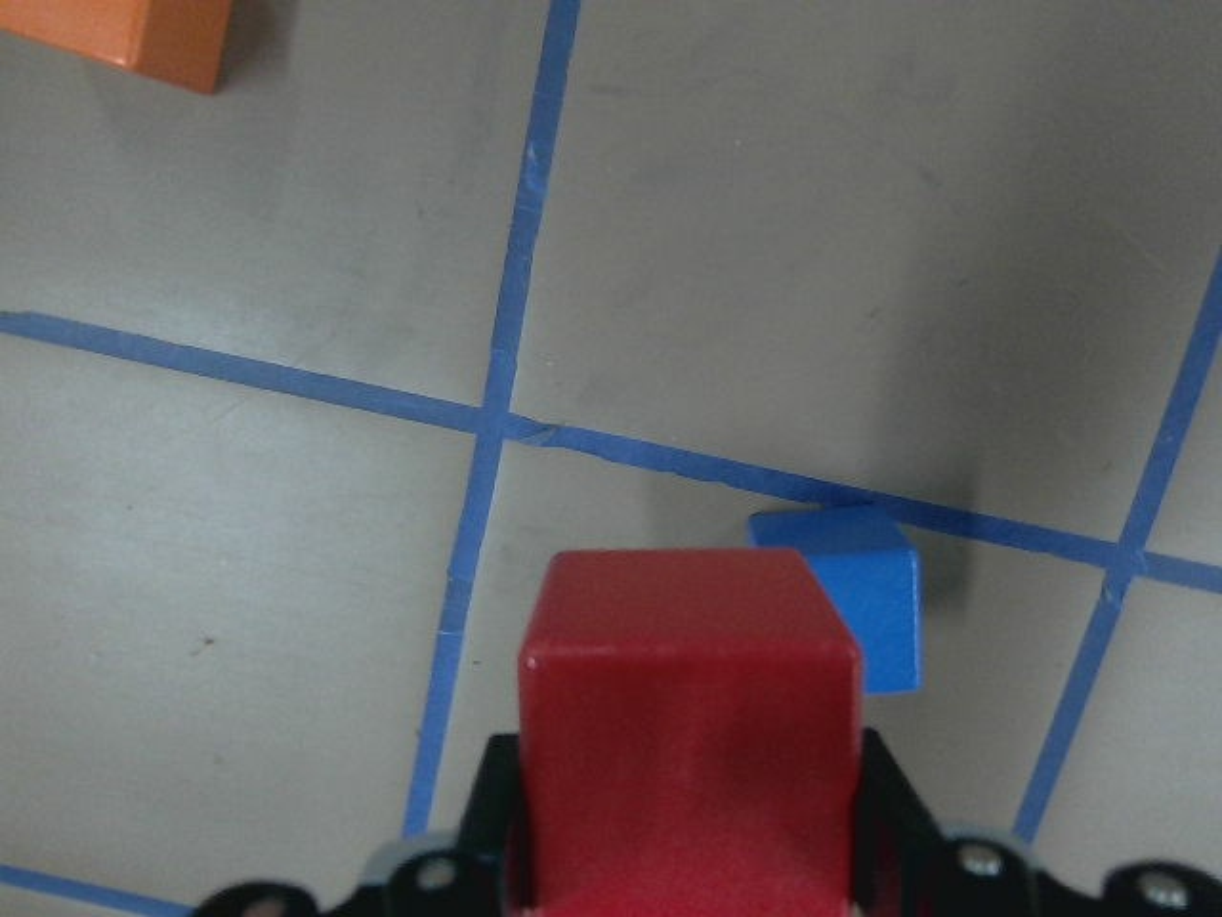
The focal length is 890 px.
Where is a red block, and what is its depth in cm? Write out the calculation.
Pixel: (690, 679)
Edges: (522, 733), (860, 733)
Size in pixels = 860 − 522 = 338 px
Real size ≈ 5.0 cm
Depth = focal length × real size ÷ size in pixels = 890 × 5.0 ÷ 338 = 13.2 cm
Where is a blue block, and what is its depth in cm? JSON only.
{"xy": [863, 562], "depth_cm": 27.4}
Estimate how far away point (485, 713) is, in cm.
34.8
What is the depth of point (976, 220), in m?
0.299
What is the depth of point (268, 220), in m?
0.309
